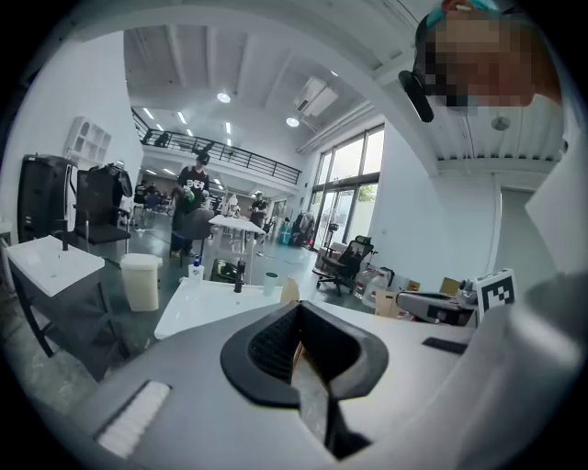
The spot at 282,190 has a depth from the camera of 6.34 m.
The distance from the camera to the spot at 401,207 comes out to 2.27 m.
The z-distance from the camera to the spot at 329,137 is 4.70 m.
